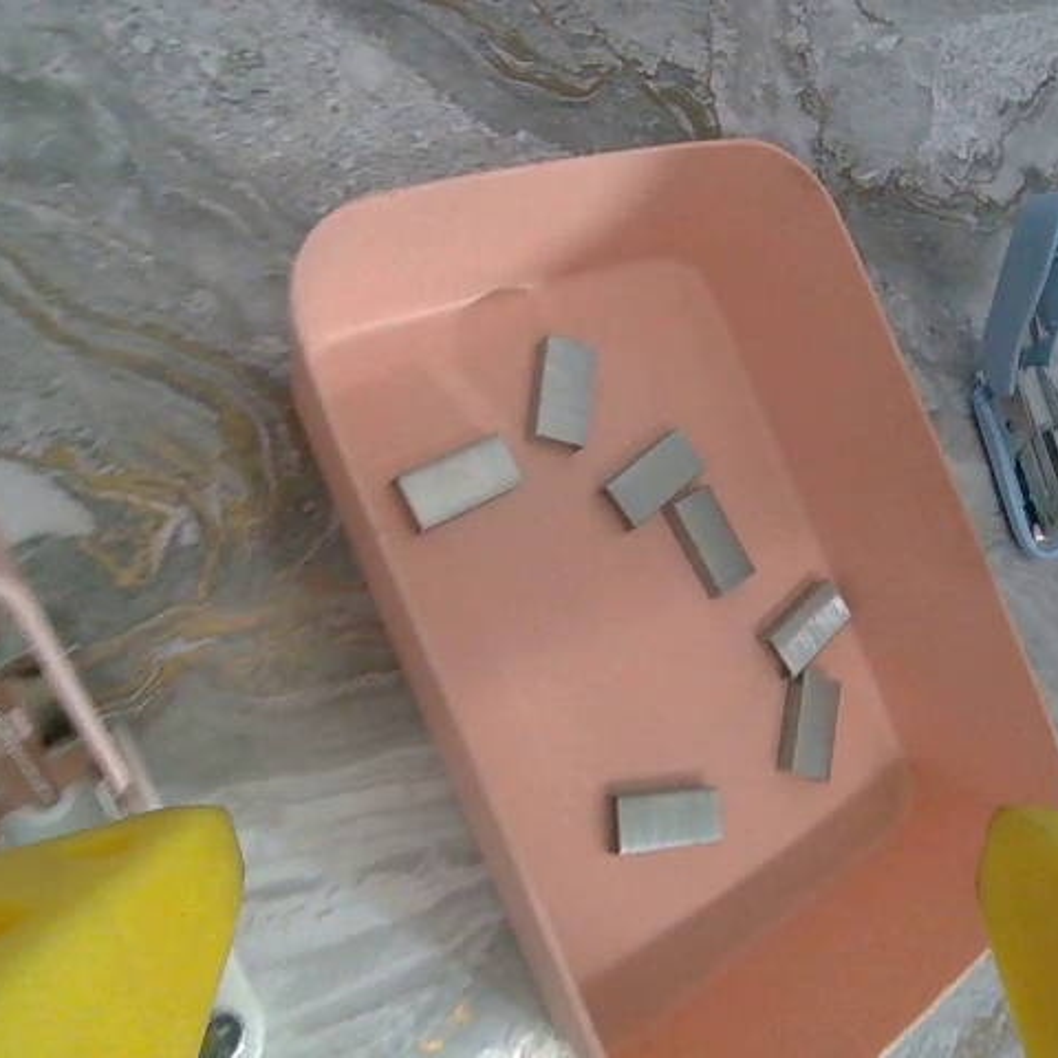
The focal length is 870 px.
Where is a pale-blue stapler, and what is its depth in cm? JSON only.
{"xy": [1037, 373], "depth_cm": 27.1}
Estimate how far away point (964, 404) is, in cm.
27.7
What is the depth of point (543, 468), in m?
0.20
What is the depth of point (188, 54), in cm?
18.4
